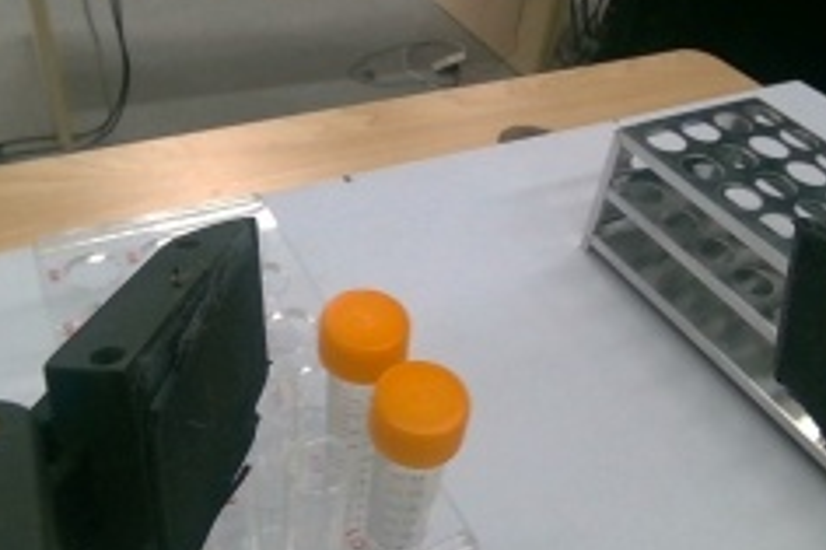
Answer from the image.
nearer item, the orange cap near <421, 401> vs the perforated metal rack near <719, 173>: The orange cap
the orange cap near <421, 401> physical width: 0.02 metres
